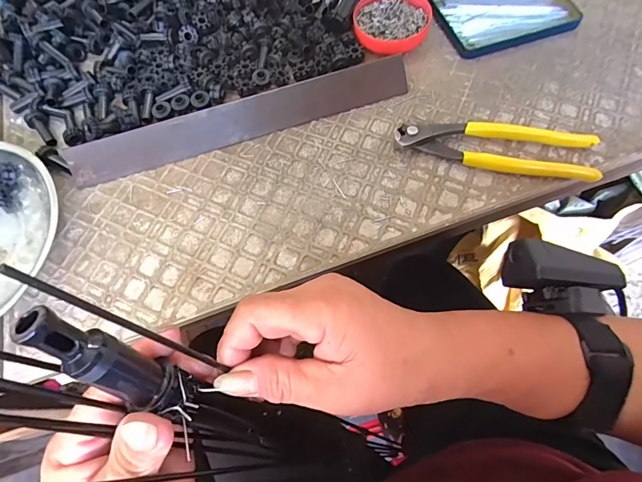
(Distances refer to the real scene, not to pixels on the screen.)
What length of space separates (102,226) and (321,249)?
0.637 ft

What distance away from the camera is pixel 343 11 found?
0.393 m

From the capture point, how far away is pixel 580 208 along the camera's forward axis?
2.027 ft

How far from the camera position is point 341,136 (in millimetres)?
361

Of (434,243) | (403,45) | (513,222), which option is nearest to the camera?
(403,45)

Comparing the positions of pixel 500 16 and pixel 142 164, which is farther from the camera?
pixel 500 16

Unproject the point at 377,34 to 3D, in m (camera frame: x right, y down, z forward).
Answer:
(0.060, -0.219, 0.409)

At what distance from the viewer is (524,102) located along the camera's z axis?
37.0 centimetres

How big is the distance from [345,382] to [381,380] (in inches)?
0.67

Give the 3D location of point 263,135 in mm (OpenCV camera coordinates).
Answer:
(-55, -100, 367)

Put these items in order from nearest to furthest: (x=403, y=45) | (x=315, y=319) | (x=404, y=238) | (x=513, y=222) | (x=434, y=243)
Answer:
(x=315, y=319)
(x=404, y=238)
(x=403, y=45)
(x=434, y=243)
(x=513, y=222)

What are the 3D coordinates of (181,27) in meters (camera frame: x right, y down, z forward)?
(-0.147, -0.226, 0.409)

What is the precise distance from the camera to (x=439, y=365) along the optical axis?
192mm

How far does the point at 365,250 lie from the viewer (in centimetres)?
31.0

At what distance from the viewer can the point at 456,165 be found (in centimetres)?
33.9

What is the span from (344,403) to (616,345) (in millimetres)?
161

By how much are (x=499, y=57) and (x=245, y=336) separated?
15.17 inches

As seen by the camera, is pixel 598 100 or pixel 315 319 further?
pixel 598 100

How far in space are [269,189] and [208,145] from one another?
0.078 metres

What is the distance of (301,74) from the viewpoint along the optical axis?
0.386 metres

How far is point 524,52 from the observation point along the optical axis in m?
0.395

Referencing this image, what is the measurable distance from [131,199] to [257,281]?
14.5 centimetres

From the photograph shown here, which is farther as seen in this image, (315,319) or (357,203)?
(357,203)
